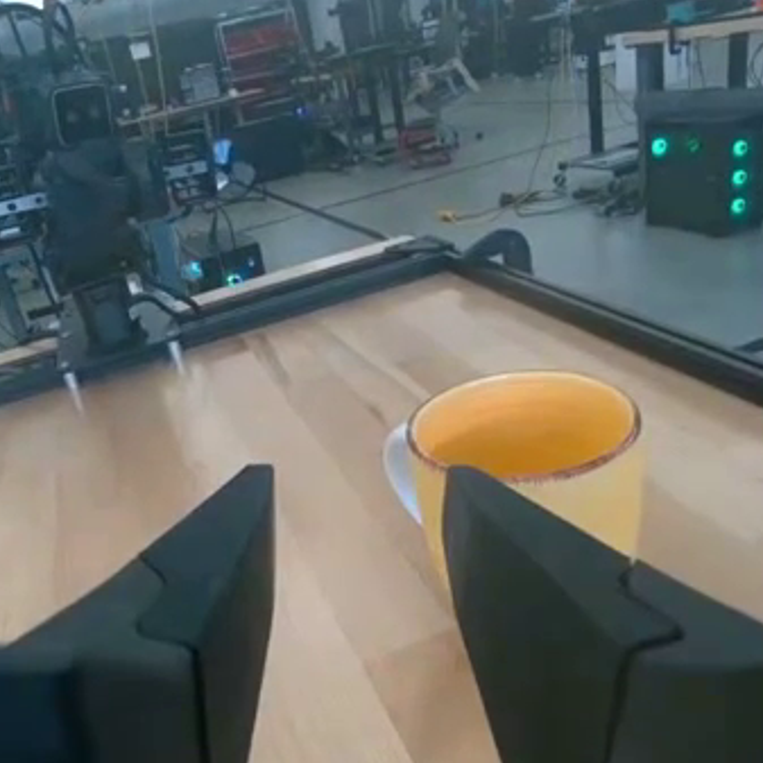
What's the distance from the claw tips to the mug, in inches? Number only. 8.9
